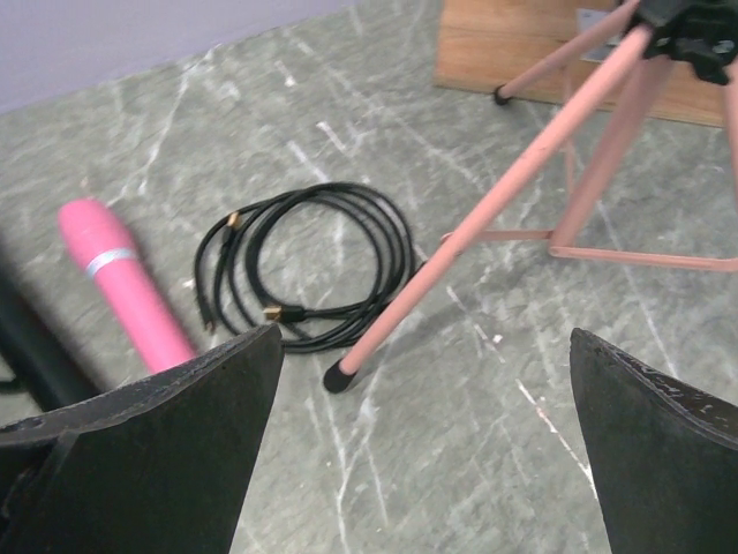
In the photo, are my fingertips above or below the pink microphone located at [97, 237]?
In the photo, the fingertips are below the pink microphone located at [97, 237].
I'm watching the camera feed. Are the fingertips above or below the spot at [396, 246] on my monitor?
The fingertips appear below the spot at [396, 246] in the picture.
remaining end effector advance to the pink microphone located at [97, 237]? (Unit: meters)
0.183 m.
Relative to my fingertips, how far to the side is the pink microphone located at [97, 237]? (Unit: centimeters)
Probably 26.4 cm to the left.
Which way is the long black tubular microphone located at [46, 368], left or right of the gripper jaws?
For the long black tubular microphone located at [46, 368], it's left.
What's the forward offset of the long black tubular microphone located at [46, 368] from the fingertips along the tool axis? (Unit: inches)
3.3 in along the approach axis.
